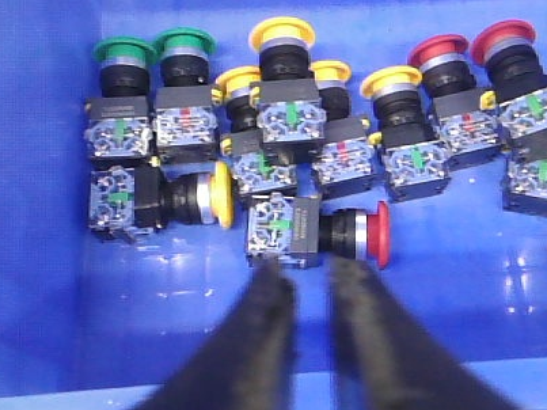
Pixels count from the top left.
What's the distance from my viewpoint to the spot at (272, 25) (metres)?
0.370
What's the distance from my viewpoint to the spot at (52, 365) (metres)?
0.328
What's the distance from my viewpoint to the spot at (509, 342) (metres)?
0.361
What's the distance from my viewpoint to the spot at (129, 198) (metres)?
0.363
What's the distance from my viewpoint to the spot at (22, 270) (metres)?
0.299
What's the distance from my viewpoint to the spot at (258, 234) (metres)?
0.357
